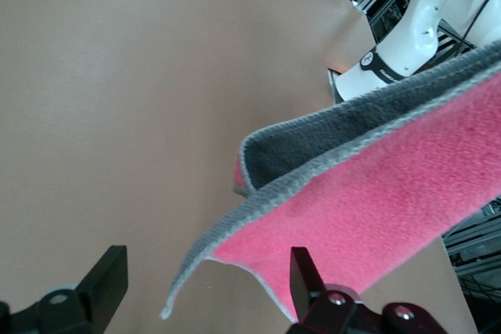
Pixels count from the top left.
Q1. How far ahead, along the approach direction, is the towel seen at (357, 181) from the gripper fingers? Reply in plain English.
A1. For the fingertips to be even with the towel seen at (357, 181), the arm must advance 19 millimetres.

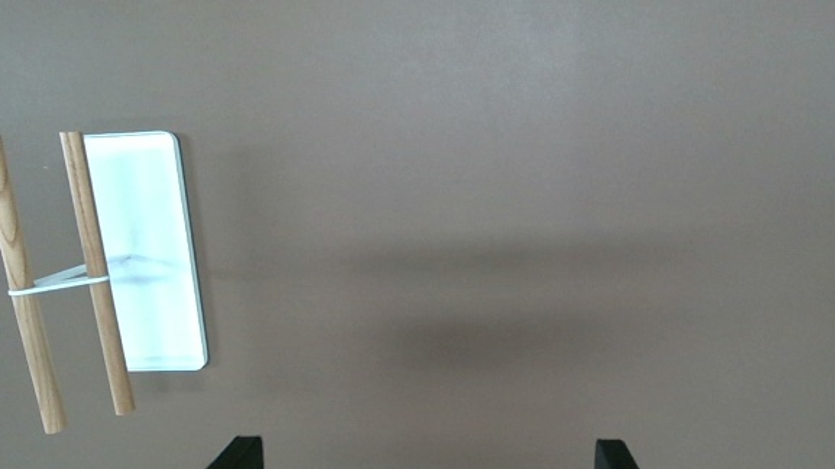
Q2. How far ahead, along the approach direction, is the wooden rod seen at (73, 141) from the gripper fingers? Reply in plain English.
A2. For the fingertips to be even with the wooden rod seen at (73, 141), the arm must advance 272 millimetres.

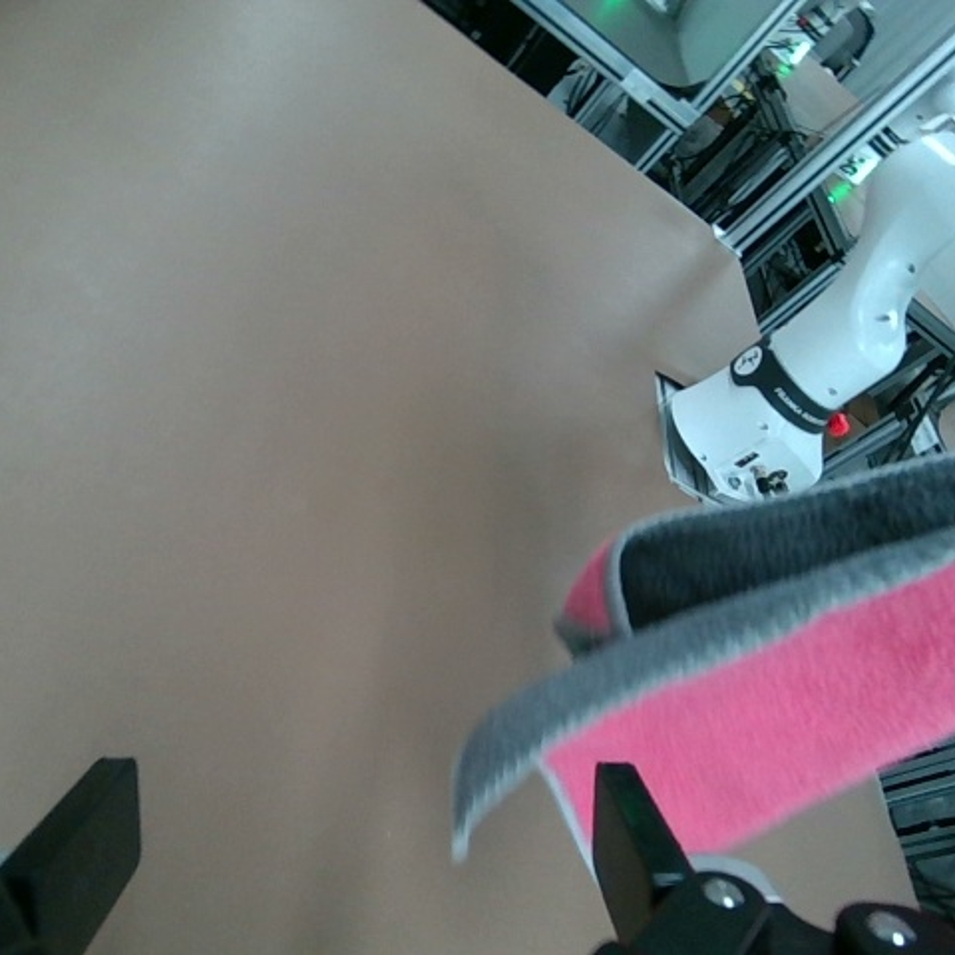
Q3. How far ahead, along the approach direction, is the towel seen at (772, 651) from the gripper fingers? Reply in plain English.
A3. For the fingertips to be even with the towel seen at (772, 651), the arm must advance 57 millimetres.

